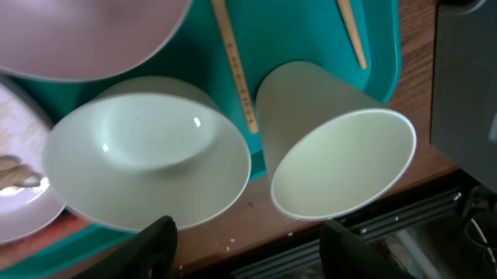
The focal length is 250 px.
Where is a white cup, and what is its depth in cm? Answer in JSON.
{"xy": [338, 140], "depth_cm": 15.5}
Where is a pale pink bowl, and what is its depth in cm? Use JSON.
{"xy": [73, 39], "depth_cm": 11.9}
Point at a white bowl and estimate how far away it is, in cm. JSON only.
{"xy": [147, 156], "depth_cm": 19.6}
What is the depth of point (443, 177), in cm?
30.2
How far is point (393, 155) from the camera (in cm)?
13.1
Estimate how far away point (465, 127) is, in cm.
20.1
